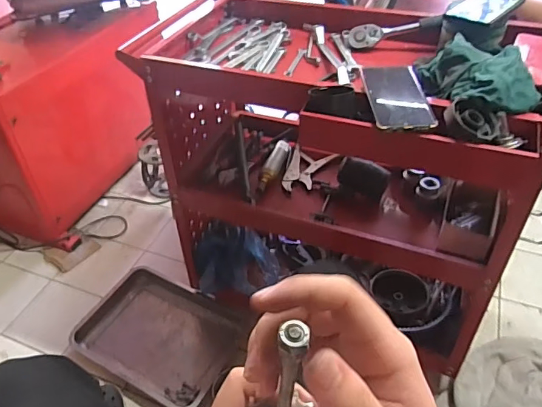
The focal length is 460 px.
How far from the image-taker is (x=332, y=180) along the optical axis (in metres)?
1.043

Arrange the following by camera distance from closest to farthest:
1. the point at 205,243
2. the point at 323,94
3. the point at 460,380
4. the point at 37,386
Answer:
the point at 37,386 < the point at 323,94 < the point at 460,380 < the point at 205,243

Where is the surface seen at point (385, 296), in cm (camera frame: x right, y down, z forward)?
(26.2, 21.3, 108.2)

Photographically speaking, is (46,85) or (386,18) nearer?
(386,18)

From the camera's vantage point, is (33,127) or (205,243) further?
(33,127)

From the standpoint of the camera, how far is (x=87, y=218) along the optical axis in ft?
4.784

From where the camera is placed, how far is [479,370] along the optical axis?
3.392 ft

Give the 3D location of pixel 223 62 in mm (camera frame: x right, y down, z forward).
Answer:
(-91, -271, 883)

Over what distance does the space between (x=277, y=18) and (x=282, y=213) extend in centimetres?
42.8

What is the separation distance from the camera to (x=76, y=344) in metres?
1.122

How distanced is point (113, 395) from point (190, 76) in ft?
2.362

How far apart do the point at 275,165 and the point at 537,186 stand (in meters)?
0.537

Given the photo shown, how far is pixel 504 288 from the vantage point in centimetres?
124.4

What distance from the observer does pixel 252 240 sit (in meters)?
1.146

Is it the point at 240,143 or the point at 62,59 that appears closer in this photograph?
the point at 240,143

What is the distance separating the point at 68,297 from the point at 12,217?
31.5 cm

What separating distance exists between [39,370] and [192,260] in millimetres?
591

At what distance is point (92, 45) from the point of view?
149.6 centimetres

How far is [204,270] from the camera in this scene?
1142 mm

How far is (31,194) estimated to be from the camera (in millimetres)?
1277

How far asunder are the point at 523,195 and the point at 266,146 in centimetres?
57.9

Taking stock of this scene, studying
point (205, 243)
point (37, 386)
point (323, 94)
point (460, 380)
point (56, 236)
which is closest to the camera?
point (37, 386)

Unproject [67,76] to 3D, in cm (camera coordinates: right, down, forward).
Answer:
(-68.0, -42.4, 150.2)
